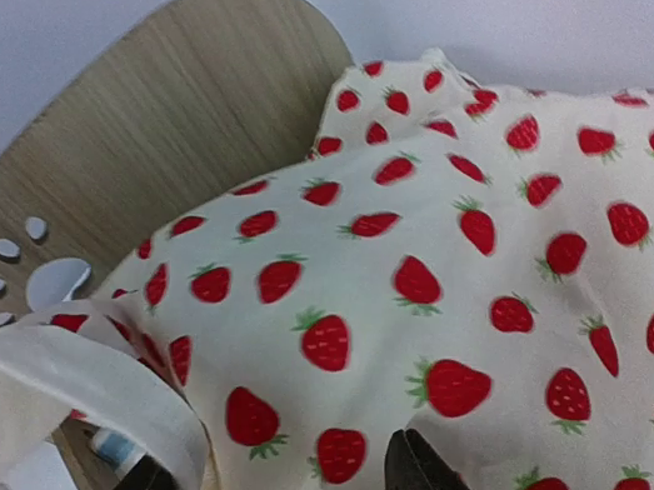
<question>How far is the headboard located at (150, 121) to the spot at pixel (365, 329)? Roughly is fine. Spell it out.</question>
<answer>Nineteen centimetres</answer>
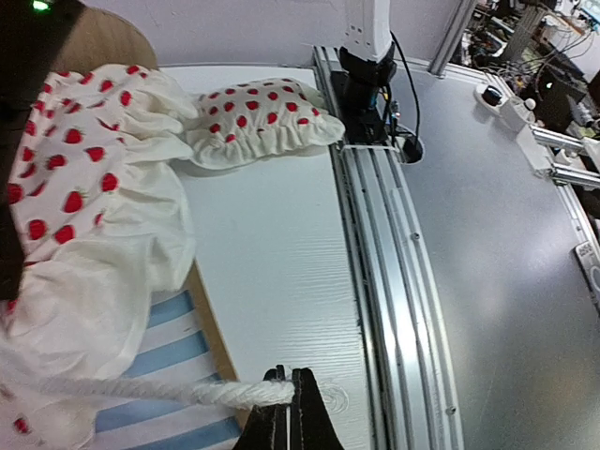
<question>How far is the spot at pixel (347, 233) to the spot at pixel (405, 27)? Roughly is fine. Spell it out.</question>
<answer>Fifty-one centimetres</answer>
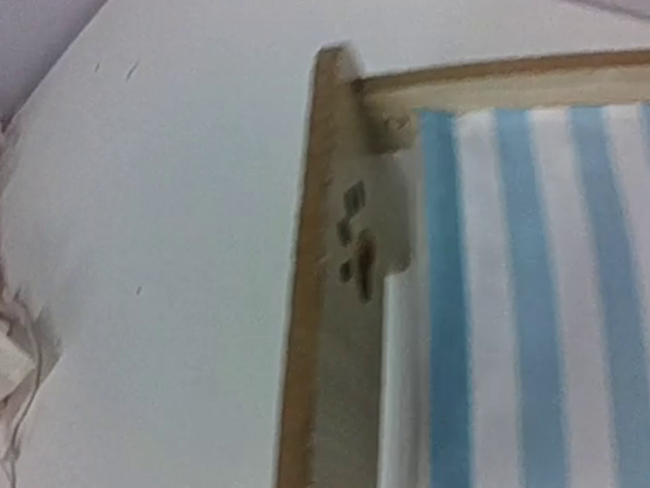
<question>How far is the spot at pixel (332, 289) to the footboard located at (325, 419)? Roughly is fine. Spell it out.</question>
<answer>Five centimetres</answer>
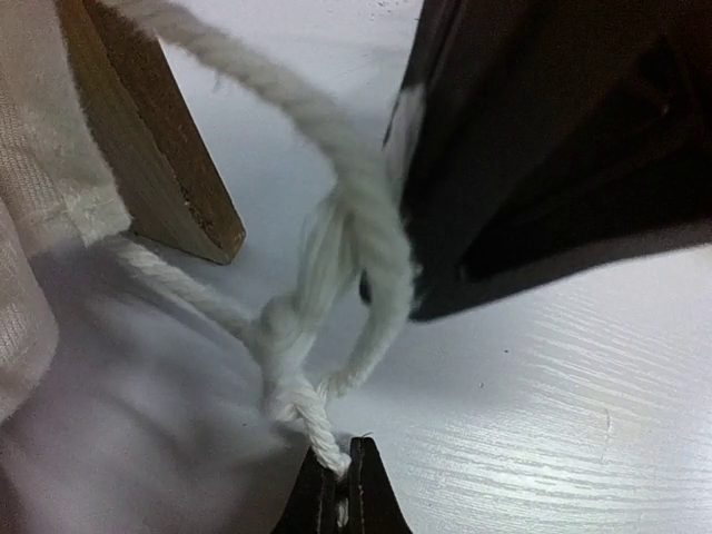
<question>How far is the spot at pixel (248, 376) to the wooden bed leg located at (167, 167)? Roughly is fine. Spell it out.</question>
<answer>Seven centimetres</answer>
